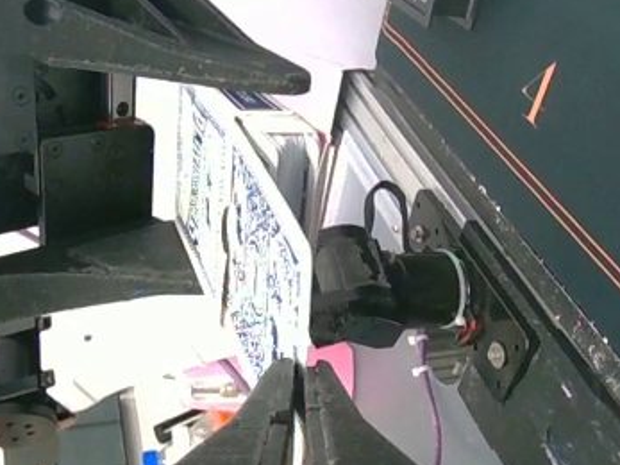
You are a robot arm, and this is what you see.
Quick one: depth of pixel column 515, row 412 in centimeters? Reply in plain English.
The estimated depth of pixel column 515, row 412 from the camera is 51.4 cm.
Which of pixel column 25, row 70 and pixel column 327, row 67 is the camera farther from? Reply in plain English.
From the camera's viewpoint, the farther of pixel column 25, row 70 and pixel column 327, row 67 is pixel column 327, row 67.
Give me the range from the camera to pixel column 401, row 272. Use centimeters. Reply in plain English.
The camera's distance to pixel column 401, row 272 comes out to 54.5 cm.
Find the real distance, not the image one, between pixel column 401, row 272 and pixel column 520, row 437. Use centimeters. Reply in plain English.
Pixel column 401, row 272 and pixel column 520, row 437 are 15.1 cm apart.
i need the depth for pixel column 383, row 242
Use centimeters. Reply in plain English.
From the lens, pixel column 383, row 242 is about 72.5 cm away.
Measure how far pixel column 383, row 242 and pixel column 519, row 424 are from each other. Use centimeters. Reply in plain English.
The vector from pixel column 383, row 242 to pixel column 519, row 424 has a length of 26.5 cm.
Estimate depth: pixel column 519, row 424. Use centimeters. Reply in plain English.
The distance between the lens and pixel column 519, row 424 is 50.9 cm.
